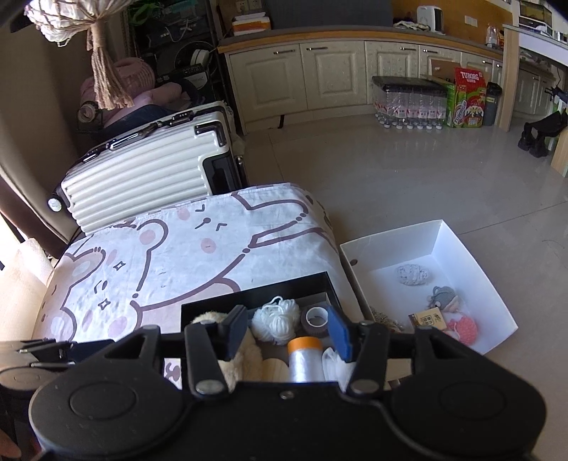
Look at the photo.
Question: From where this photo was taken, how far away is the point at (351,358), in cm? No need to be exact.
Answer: The camera is 9 centimetres from the point at (351,358).

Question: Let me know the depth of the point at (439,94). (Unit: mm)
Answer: That's 1030 millimetres.

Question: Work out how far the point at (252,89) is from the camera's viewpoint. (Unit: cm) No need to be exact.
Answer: Depth: 117 centimetres.

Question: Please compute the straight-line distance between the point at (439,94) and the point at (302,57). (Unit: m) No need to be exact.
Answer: 0.73 metres

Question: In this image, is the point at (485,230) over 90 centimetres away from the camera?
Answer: No

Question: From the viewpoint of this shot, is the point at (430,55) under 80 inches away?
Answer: Yes

